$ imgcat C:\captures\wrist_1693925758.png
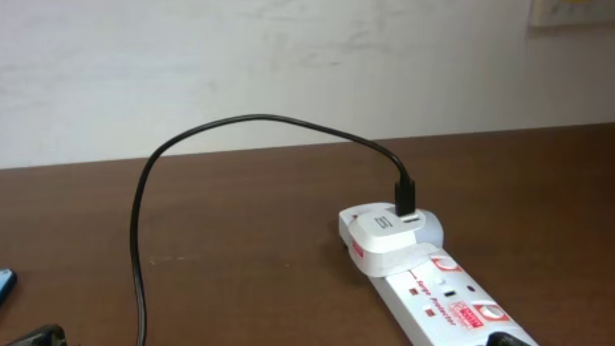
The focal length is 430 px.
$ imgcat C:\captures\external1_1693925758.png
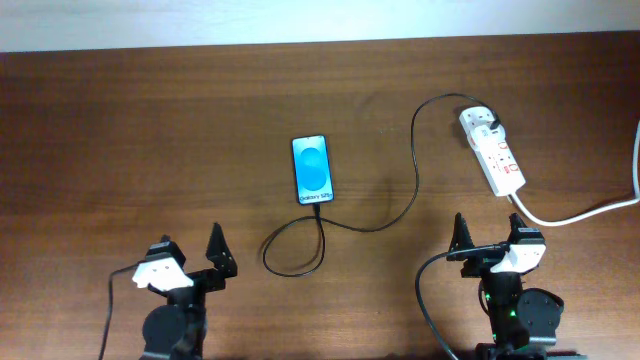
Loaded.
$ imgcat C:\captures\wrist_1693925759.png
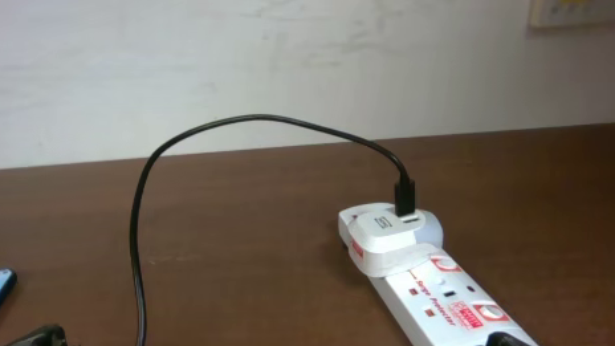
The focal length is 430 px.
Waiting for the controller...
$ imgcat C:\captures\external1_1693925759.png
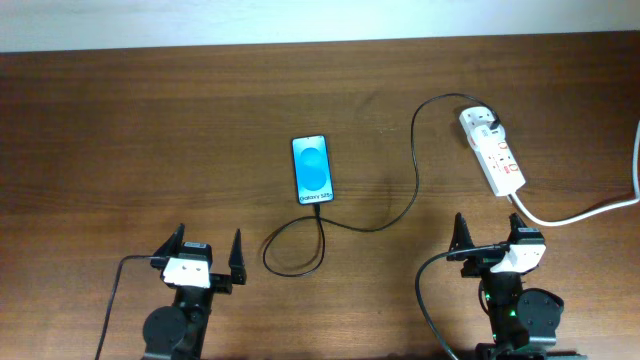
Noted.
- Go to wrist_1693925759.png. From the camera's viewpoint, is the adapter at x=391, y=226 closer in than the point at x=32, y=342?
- No
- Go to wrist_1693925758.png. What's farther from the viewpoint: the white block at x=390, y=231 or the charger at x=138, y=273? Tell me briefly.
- Farther: the charger
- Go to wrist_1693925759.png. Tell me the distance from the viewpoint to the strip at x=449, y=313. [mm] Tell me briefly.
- Around 289 mm.
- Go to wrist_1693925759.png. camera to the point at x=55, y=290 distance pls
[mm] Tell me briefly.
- Depth: 366 mm.
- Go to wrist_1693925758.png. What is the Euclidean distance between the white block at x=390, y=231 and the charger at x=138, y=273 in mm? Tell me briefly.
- Looks like 224 mm.
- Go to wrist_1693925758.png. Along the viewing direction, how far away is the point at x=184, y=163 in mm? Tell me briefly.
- Approximately 590 mm.
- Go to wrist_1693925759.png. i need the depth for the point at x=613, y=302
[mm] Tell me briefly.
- Roughly 322 mm from the viewpoint.
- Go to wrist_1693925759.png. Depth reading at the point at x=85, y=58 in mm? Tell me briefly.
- The depth is 550 mm.
